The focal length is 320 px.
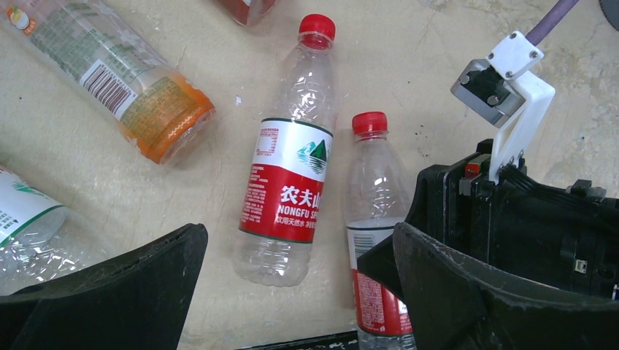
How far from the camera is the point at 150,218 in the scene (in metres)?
0.264

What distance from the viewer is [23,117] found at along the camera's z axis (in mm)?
241

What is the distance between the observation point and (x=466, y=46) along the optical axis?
14.50 inches

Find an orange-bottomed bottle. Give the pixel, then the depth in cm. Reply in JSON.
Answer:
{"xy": [109, 76], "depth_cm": 20.5}

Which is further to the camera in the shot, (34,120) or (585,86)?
(585,86)

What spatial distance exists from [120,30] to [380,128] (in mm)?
215

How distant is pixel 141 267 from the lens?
92mm

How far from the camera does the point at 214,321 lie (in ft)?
0.905

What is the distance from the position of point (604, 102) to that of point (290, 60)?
1.480 feet

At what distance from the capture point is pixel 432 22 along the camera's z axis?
0.355 m

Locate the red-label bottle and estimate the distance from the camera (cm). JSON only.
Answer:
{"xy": [286, 191], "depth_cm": 23.8}

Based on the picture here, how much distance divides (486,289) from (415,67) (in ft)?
1.050

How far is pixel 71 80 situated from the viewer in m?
0.210

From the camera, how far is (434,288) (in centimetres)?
10.0

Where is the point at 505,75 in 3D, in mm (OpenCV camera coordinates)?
(103, -56, 168)

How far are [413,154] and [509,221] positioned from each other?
16.9 centimetres

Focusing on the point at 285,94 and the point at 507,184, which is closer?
the point at 507,184

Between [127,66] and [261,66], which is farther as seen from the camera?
[261,66]

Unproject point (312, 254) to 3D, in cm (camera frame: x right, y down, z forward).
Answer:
(-0.1, 7.3, 30.4)
